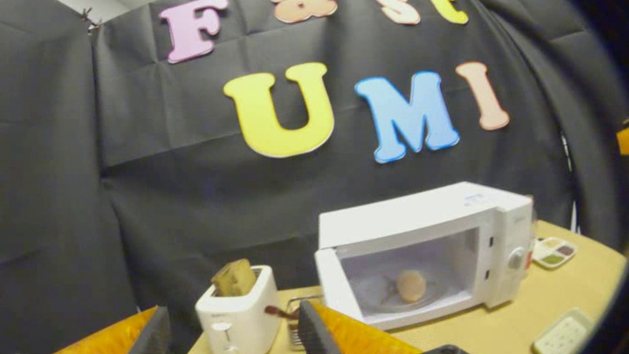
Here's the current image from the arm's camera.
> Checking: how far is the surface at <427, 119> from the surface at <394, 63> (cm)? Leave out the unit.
26
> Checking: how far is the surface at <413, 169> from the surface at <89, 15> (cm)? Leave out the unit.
168
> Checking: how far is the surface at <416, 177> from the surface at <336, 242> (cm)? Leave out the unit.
56
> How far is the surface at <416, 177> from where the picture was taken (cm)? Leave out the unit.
92
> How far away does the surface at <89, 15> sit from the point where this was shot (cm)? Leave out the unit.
80
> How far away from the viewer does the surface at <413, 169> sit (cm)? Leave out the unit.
92
